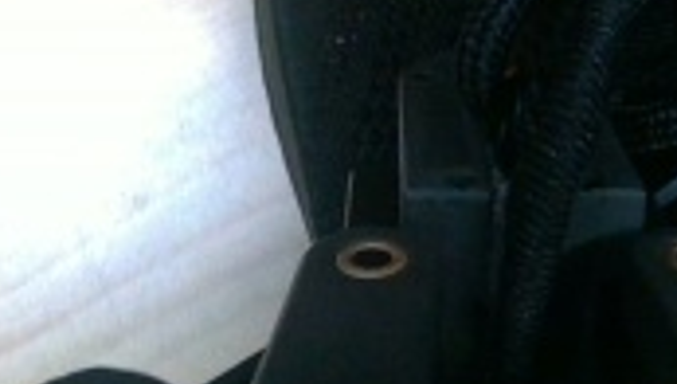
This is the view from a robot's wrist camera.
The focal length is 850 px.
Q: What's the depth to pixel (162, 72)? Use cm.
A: 19.8
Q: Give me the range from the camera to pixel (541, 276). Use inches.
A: 3.2
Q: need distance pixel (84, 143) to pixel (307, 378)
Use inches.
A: 5.8
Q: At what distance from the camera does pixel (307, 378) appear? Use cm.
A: 6.3
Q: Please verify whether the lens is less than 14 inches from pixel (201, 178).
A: Yes
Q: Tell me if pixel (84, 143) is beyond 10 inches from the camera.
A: No
